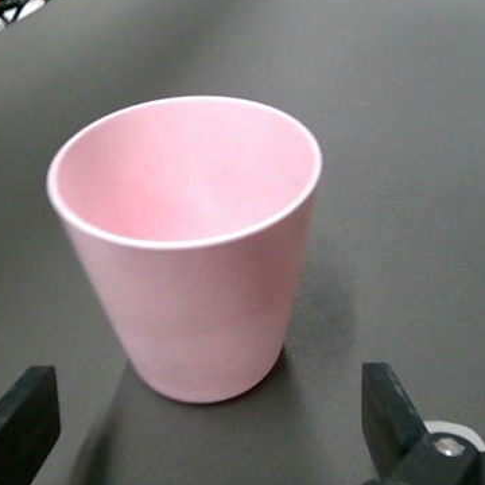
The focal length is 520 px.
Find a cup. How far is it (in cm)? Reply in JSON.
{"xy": [182, 196], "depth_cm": 19.3}
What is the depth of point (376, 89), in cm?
36.9
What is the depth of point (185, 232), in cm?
20.3
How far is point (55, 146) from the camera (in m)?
0.316
